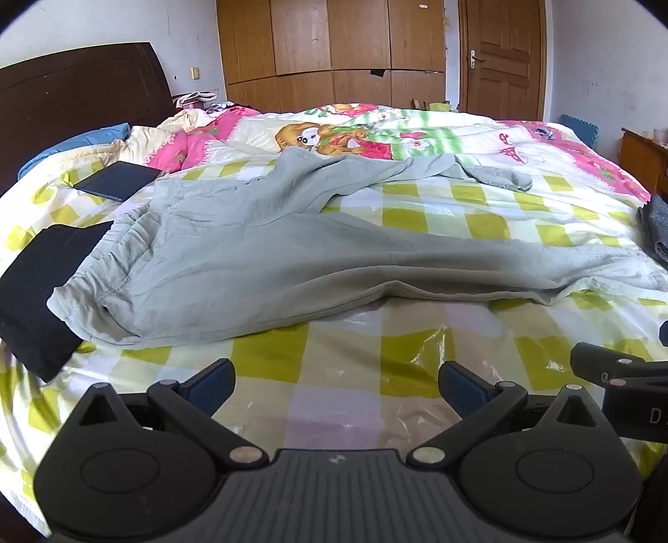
Looking at this photo, what's the depth of pixel (572, 269) (mm)? Number only.
294
Which is closer to the camera if you compare pixel (557, 201) and pixel (167, 364)?
pixel (167, 364)
Distance from camera to pixel (250, 31) minus distance to pixel (367, 322): what is it (mm)? Number only.
1417
